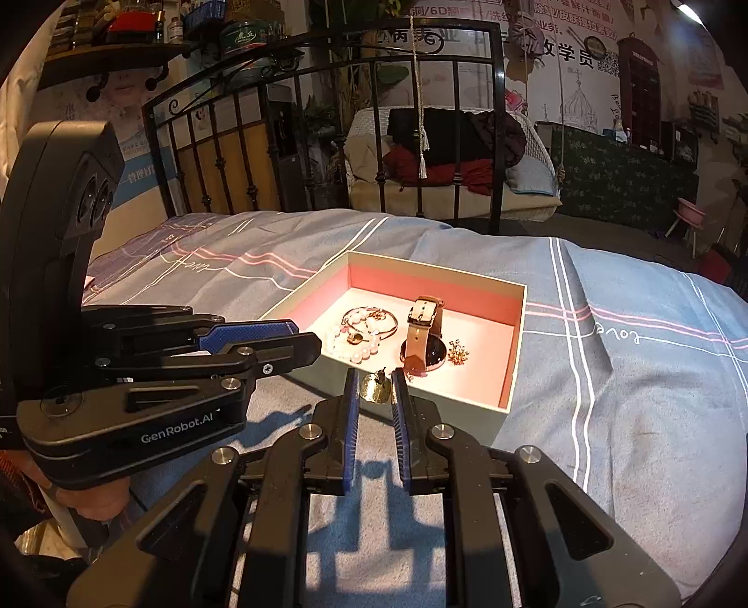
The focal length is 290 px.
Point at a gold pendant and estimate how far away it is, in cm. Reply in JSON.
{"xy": [374, 386], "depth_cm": 12.0}
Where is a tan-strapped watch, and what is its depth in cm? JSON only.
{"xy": [420, 332], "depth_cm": 21.2}
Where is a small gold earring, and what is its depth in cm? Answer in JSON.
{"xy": [456, 352], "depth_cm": 24.2}
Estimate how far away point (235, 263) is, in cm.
40.2
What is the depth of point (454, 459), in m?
0.07
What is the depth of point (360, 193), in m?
1.30
